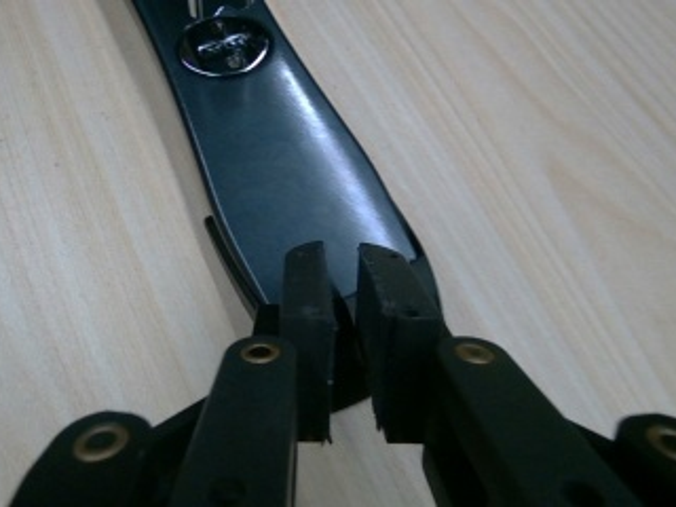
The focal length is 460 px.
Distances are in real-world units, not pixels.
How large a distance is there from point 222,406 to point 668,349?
143mm

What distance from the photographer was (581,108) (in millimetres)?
172

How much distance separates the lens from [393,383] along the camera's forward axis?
7.4 centimetres

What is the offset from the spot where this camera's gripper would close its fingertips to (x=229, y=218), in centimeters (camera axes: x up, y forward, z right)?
(1.6, 0.6, -2.8)

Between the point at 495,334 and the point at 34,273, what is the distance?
0.428 feet

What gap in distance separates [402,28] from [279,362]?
147mm

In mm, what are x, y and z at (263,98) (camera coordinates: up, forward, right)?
(45, 131, -22)

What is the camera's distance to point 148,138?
138 millimetres

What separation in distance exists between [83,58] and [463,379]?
5.95 inches

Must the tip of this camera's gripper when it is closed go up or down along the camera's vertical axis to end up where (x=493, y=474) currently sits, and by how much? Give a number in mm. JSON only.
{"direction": "down", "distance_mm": 18}

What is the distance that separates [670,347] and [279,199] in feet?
0.410

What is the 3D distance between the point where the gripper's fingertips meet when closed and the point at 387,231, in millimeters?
22

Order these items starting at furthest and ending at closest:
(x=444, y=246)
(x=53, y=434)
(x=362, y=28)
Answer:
(x=362, y=28) > (x=444, y=246) > (x=53, y=434)

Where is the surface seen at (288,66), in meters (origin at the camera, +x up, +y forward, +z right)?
(0.056, 0.136, -0.015)

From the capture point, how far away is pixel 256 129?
0.128m

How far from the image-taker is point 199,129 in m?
0.125

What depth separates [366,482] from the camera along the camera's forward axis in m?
0.117

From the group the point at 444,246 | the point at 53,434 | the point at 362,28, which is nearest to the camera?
the point at 53,434

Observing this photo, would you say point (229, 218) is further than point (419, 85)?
No

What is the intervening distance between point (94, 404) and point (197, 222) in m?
0.055

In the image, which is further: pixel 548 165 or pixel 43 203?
pixel 548 165

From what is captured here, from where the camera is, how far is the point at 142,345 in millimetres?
118

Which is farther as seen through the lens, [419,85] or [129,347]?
[419,85]

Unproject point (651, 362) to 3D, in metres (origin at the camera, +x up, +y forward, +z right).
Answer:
(-0.032, 0.142, 0.092)

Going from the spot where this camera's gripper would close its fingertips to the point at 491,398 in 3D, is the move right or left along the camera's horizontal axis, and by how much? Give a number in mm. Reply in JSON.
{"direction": "right", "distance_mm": 20}

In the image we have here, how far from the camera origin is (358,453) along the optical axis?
0.119 meters

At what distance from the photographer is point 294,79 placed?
0.443 ft
